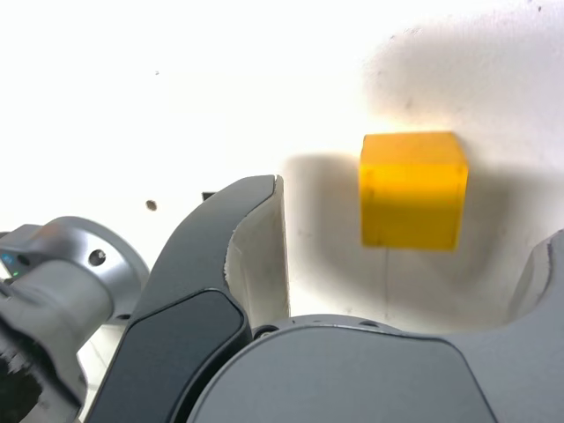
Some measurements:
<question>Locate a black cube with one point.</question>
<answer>I don't see any black cube in this image.</answer>
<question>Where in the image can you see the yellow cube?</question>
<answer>x=411, y=189</answer>
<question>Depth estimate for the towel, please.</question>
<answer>I can't spot any towel.</answer>
